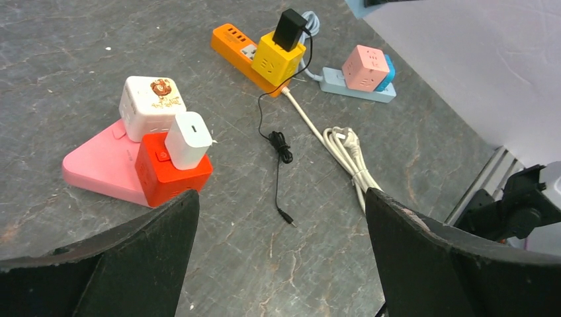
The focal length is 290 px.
the power strip at (232, 44) left or right of hand: left
closer to fingertips, the pink cube at (365, 69) vs the white cube at (151, 105): the white cube
fingertips to the yellow cube at (275, 62) along approach axis: 32.5 cm
fingertip-to-yellow cube at (275, 62) lateral offset: left by 1.1 cm
jaw tips to the power strip at (232, 44) forward along the tool axis: 39.4 cm
